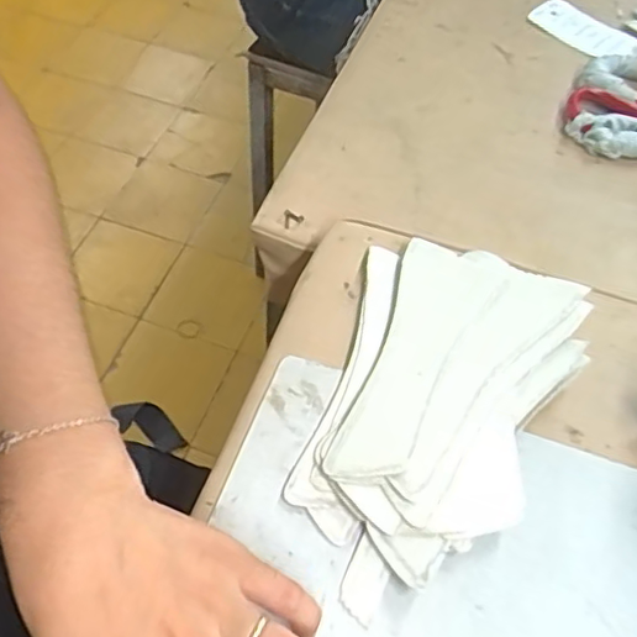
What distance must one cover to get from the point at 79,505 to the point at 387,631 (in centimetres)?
14.6

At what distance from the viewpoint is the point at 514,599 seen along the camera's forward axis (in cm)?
33.2

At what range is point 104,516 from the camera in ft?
0.900

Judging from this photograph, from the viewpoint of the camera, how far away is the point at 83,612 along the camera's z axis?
263 millimetres

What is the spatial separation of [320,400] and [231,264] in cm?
106.7

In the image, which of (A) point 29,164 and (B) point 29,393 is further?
(A) point 29,164

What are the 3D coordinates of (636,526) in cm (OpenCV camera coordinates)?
(15.5, 10.1, 35.5)

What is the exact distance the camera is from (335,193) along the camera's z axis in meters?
0.510

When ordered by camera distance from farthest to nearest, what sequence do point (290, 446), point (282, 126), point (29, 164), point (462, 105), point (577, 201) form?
point (282, 126)
point (462, 105)
point (577, 201)
point (290, 446)
point (29, 164)

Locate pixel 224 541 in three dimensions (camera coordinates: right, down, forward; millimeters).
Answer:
(-40, 93, 300)

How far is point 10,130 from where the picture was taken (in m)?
0.334

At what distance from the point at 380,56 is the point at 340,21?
28.1 centimetres

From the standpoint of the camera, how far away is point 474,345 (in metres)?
0.380

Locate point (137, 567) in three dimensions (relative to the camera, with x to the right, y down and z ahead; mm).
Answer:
(-69, 95, 271)

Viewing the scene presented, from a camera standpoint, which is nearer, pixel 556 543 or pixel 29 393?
pixel 29 393

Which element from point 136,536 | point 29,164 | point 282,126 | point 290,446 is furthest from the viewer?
point 282,126

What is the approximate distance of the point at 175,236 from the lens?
1.437 metres

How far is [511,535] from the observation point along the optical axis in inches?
13.62

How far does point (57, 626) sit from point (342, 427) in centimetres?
15.9

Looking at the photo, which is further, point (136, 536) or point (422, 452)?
point (422, 452)

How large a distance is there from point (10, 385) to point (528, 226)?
366 millimetres

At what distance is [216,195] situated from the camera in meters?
1.532

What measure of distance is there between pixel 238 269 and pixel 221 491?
1.086m
